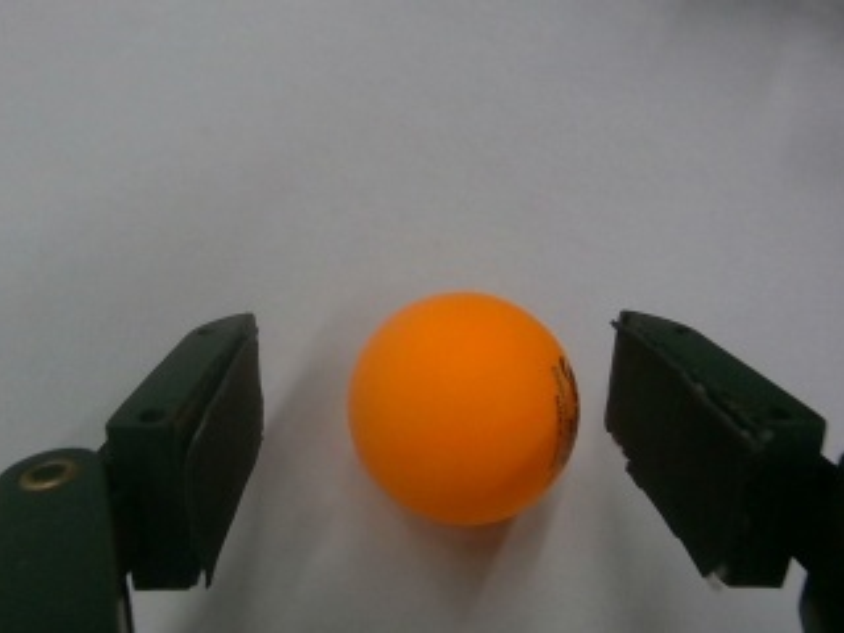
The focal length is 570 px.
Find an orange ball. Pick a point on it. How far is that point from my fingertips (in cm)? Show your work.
Where the fingertips would meet: pixel (429, 354), depth ≈ 11.4 cm
Orange ball: pixel (462, 389), depth ≈ 8.9 cm
Ahead = object depth − fingertip depth = 8.9 − 11.4 = -2.5 cm
Right of the fingertips ≈ 0.3 cm
Down from the fingertips ≈ 0.4 cm
Total distance = √(ahead² + right² + down²) = √((-2.5)² + 0.3² + 0.4²) = 2.5 cm
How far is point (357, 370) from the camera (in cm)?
10.1
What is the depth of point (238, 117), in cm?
17.3
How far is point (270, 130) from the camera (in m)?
0.171
